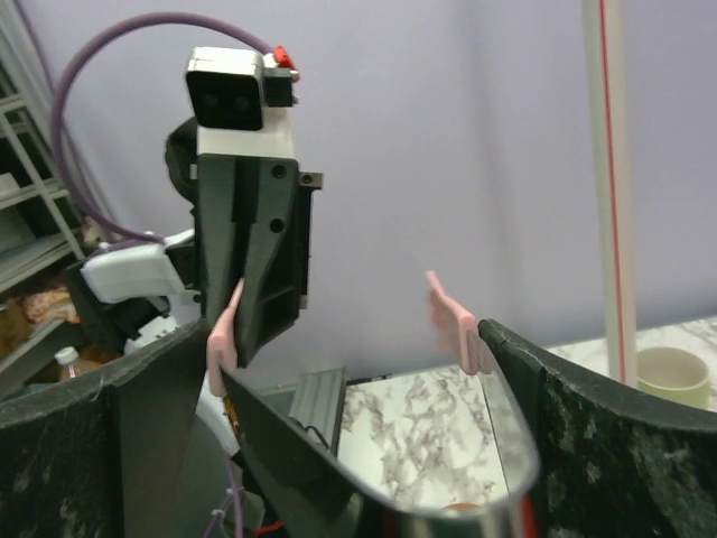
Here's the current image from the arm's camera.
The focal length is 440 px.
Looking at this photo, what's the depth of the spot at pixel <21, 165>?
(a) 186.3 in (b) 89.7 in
(b) 89.7 in
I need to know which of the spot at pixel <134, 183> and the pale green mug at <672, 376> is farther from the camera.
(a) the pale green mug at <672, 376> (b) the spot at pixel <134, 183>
(b) the spot at pixel <134, 183>
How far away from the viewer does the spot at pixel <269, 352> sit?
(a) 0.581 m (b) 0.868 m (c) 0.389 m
(b) 0.868 m
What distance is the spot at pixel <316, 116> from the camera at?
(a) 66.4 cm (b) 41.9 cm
(a) 66.4 cm
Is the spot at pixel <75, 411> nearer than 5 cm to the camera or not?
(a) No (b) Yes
(a) No
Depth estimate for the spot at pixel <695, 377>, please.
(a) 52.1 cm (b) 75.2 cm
(a) 52.1 cm
